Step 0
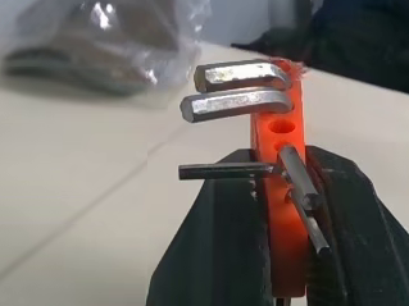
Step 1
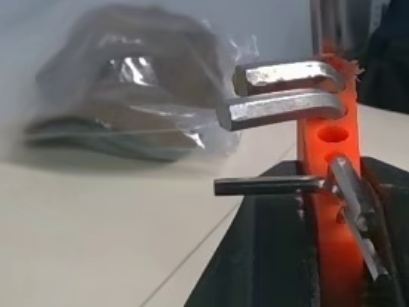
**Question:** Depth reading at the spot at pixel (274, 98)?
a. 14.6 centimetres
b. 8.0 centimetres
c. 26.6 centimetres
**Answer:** b.

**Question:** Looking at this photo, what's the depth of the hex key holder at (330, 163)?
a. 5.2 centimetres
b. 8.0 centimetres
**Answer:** b.

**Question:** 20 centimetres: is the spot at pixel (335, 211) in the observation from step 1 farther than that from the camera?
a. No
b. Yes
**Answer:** a.

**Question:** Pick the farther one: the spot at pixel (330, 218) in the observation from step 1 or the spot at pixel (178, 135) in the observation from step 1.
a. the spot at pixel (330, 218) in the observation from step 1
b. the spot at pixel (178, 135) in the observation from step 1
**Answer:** b.

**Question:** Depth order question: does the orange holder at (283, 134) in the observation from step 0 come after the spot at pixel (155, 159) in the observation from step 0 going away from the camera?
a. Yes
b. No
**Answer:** b.

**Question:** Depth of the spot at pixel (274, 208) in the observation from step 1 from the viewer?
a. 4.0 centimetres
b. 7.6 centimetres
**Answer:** b.

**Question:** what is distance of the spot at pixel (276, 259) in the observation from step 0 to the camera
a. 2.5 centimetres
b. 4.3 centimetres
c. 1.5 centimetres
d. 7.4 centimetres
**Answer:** d.

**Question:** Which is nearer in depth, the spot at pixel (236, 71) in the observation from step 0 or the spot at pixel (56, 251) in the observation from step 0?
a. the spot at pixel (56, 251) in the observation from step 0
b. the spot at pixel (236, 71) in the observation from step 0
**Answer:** b.

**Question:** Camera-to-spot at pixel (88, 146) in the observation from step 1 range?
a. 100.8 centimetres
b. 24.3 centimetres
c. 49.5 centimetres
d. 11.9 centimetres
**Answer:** c.

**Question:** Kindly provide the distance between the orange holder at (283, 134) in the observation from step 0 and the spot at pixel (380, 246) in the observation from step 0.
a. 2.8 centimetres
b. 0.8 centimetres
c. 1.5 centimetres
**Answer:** a.

